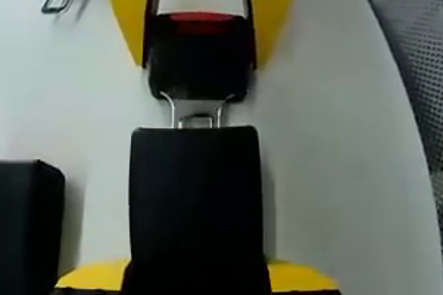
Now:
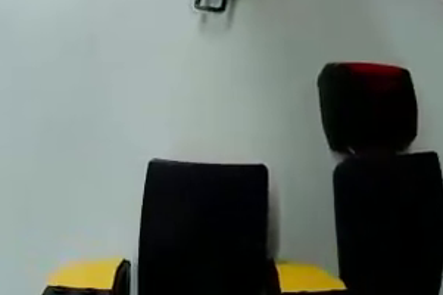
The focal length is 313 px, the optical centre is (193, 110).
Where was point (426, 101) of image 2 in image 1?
[288, 81]
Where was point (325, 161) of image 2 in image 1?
hidden
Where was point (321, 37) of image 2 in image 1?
hidden
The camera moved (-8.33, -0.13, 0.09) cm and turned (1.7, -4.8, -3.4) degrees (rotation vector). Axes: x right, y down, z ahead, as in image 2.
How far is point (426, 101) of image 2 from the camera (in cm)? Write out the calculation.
Same point in image 1: (288, 81)
Lens distortion: too large to triangulate
Estimated depth ≈ 16.2 cm
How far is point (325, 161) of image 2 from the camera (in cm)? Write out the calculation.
Same point in image 1: hidden, so can't triangulate
Estimated depth ≈ 14.9 cm
